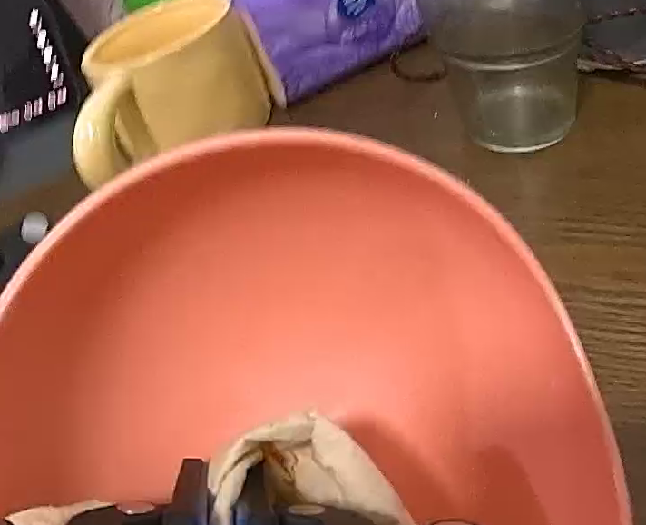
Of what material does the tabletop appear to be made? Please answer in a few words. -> Wood or a wood-effect material.
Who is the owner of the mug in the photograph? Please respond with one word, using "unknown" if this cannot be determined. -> Unknown
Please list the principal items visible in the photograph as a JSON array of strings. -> ["coral-coloured bowl", "yellow mug", "purple packet", "clear glass container", "table", "cream-coloured item in the gripper"]
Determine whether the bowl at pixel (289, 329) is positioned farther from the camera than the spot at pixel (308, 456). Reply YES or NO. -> YES.
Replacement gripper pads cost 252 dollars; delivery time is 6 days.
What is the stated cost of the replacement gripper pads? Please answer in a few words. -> 252 dollars.
